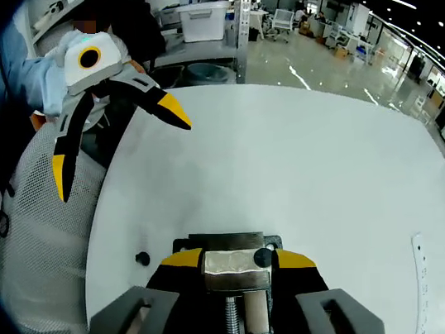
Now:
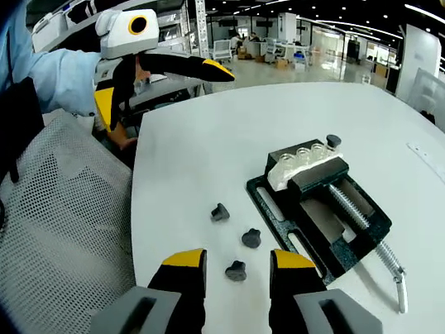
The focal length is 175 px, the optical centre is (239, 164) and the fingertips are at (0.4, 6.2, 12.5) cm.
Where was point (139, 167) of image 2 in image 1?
[115, 166]
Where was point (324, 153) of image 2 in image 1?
[249, 264]
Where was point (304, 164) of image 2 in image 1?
[220, 266]
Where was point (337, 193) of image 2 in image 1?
[231, 309]
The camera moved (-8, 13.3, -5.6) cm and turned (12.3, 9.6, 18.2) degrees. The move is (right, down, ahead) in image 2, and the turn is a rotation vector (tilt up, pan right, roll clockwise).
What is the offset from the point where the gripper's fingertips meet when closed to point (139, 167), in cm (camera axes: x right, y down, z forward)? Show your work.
In image 1: (115, 166)
Lens distortion: too large to triangulate
Depth ≈ 25.5 cm
Right of the camera ≈ -16.4 cm
Down from the camera ≈ 0.5 cm
Offset = (right, down, depth) - fingertips = (-16.4, 0.5, 25.5) - (0.4, 6.2, 12.5) = (-16.8, -5.7, 13.0) cm
Between the fingers? no
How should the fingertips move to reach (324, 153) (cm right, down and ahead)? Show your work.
In image 1: (249, 264)
Lens distortion: too large to triangulate
Depth ≈ 18.0 cm
Right of the camera ≈ 9.6 cm
Down from the camera ≈ -1.2 cm
Offset = (right, down, depth) - fingertips = (9.6, -1.2, 18.0) - (0.4, 6.2, 12.5) = (9.2, -7.4, 5.5) cm
Between the fingers? no
